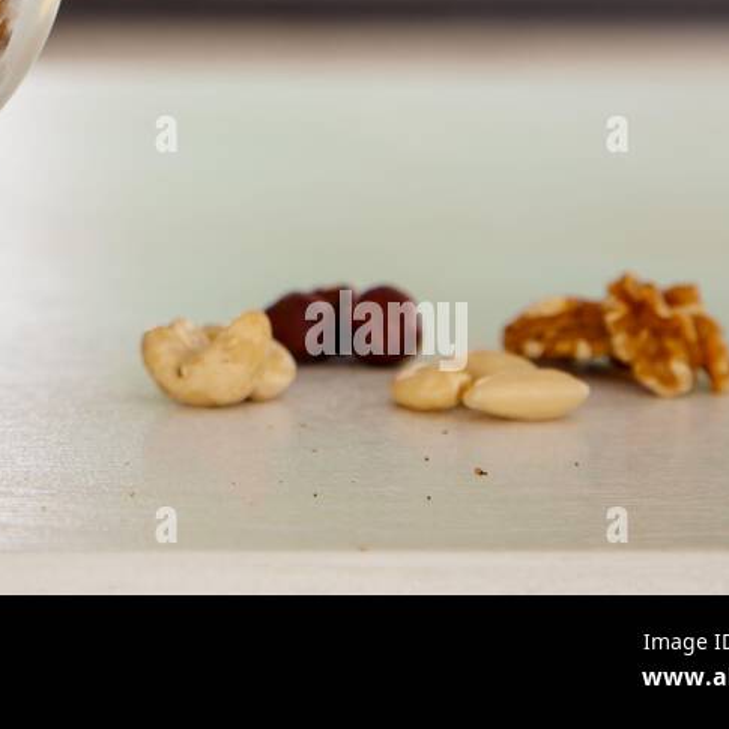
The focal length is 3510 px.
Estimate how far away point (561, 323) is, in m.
0.490
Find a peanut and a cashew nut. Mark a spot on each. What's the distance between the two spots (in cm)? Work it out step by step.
Peanut: at (526, 393), depth ≈ 46.1 cm
Cashew nut: at (218, 359), depth ≈ 46.3 cm
Difference across the image ≈ 4.0 cm
Depth difference = 46.3 − 46.1 = 0.2 cm
Straight-line distance = √(difference across the image² + depth difference²) = √(4.0² + 0.2²) = 4.0 cm
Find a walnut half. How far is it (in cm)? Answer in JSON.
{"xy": [666, 337], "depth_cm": 48.0}
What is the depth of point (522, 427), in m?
0.460
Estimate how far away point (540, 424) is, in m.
0.461
